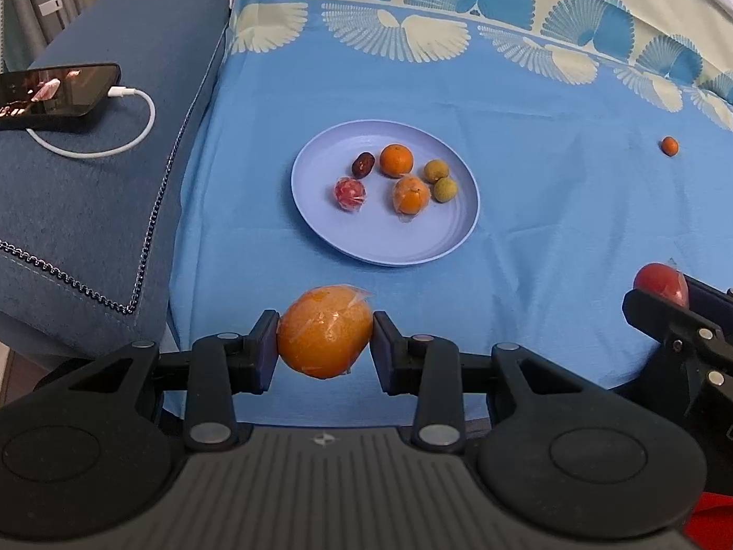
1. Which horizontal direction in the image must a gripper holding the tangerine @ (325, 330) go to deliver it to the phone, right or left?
left
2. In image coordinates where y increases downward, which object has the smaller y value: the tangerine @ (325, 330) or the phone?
the phone
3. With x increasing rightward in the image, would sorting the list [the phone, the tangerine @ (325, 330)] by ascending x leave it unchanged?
yes
